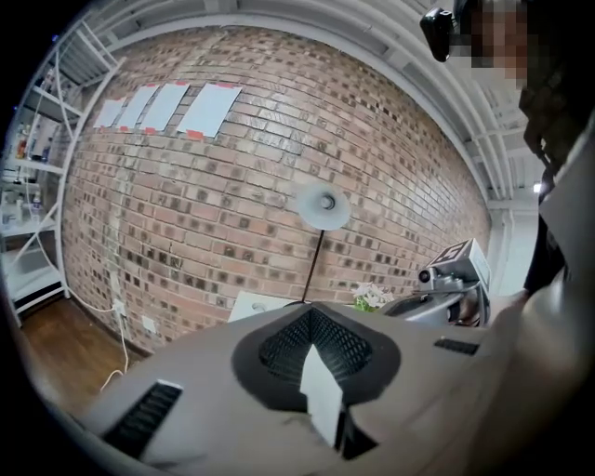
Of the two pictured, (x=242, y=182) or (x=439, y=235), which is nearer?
(x=242, y=182)

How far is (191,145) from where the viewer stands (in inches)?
16.56

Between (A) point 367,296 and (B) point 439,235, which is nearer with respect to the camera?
(A) point 367,296

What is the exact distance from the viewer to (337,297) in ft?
2.16

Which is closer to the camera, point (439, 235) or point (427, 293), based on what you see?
point (427, 293)

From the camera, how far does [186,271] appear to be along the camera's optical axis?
1.519 feet

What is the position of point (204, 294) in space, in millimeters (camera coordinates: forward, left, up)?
(491, 442, -262)

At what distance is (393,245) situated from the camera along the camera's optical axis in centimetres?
72.7

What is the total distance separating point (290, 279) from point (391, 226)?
23.65 inches

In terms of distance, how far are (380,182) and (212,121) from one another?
33.27 inches

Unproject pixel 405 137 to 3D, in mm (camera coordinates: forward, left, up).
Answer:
(696, -632, 626)

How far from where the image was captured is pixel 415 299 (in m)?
0.14

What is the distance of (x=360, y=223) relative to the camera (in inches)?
25.64

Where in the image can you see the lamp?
(323, 207)

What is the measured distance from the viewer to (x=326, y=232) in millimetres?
610

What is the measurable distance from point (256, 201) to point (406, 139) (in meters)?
0.98

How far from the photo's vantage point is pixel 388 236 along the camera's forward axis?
2.326 feet

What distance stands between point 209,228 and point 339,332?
582 mm
